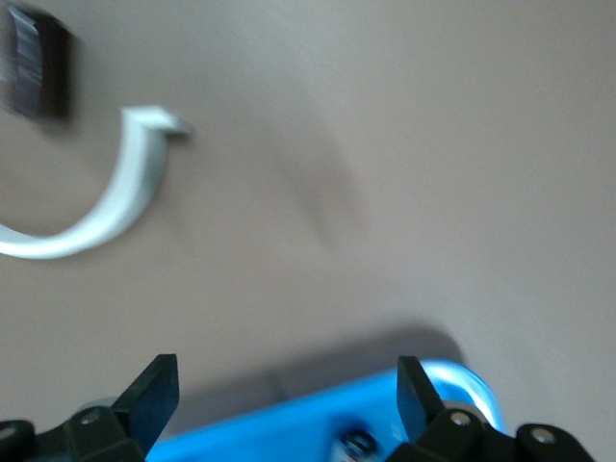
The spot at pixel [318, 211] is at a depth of 248 mm.
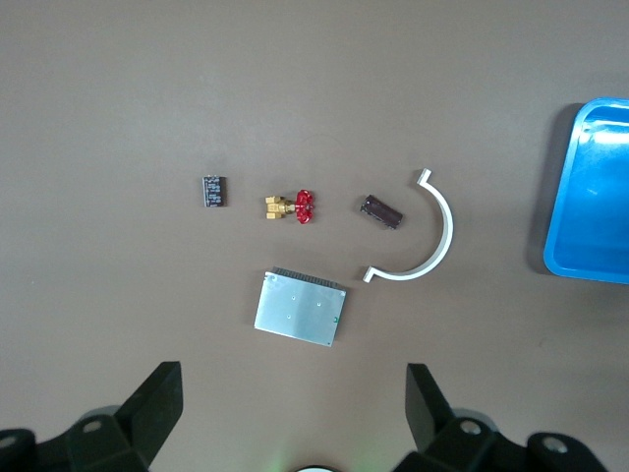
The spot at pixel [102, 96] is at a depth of 596 mm.
